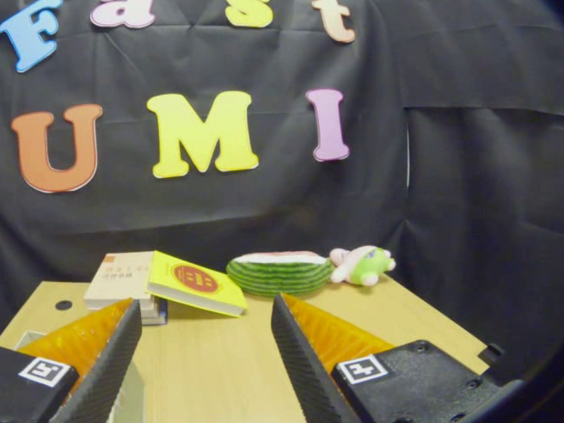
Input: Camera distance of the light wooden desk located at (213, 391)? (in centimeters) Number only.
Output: 41.0
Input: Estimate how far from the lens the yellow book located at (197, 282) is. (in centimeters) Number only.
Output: 66.1
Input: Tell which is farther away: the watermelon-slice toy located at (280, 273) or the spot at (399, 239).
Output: spot at (399, 239)
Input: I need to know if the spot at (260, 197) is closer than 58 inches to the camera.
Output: Yes.
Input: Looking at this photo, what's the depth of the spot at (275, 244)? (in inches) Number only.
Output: 39.6
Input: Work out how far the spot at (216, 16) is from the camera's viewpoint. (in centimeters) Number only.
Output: 68.9
